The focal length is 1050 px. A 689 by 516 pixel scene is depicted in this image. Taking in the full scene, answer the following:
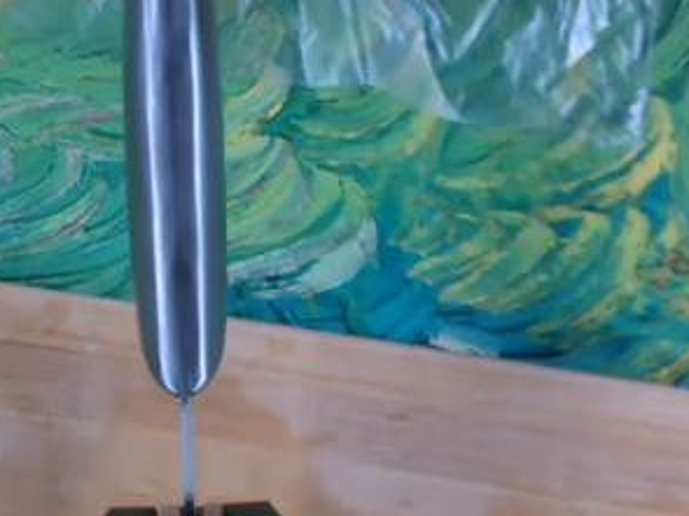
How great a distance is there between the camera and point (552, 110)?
1.235ft

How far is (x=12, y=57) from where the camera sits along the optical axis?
0.353m

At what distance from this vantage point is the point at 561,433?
13.53 inches

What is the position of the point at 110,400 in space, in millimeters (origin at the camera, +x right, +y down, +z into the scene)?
(-73, 45, 326)

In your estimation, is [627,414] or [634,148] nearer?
[627,414]

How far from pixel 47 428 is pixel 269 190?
0.354 feet

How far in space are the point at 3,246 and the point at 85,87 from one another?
0.062 meters

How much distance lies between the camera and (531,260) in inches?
14.42

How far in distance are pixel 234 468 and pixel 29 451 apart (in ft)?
0.212

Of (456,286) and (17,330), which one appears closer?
(17,330)

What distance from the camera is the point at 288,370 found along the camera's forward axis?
33.5cm

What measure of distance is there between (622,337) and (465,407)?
63 millimetres

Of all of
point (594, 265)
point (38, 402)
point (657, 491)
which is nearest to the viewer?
point (38, 402)

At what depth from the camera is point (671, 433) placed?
348mm

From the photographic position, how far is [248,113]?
0.362 metres

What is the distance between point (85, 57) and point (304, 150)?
0.083 meters

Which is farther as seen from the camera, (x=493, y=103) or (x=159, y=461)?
(x=493, y=103)

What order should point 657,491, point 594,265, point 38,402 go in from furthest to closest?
point 594,265
point 657,491
point 38,402

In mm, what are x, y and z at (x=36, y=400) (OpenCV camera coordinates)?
(-96, 45, 323)

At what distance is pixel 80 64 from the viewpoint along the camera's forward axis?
357 millimetres

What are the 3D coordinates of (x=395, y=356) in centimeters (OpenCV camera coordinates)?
(1.6, 3.1, 34.0)

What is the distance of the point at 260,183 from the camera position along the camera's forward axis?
1.173 ft

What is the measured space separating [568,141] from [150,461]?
17.8 cm
